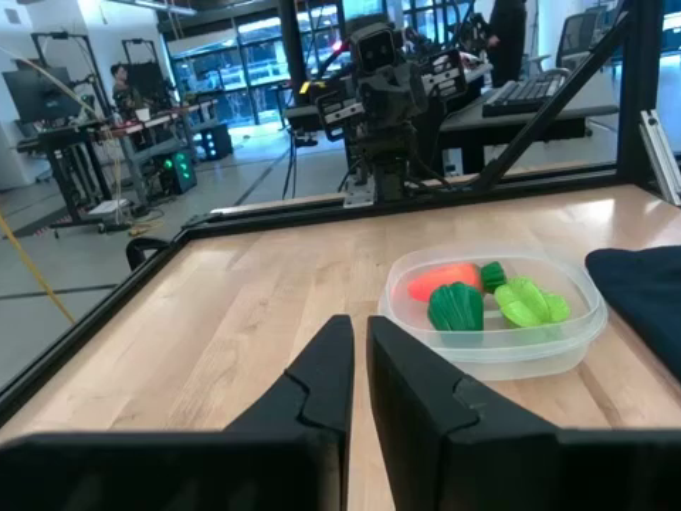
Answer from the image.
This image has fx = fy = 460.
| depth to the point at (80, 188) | 4.2 m |
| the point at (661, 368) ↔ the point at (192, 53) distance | 5.3 m |
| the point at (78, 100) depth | 3.9 m |
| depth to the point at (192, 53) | 4.8 m |
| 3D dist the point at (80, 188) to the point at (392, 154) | 4.3 m |
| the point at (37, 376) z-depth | 0.5 m |
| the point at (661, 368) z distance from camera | 0.3 m |
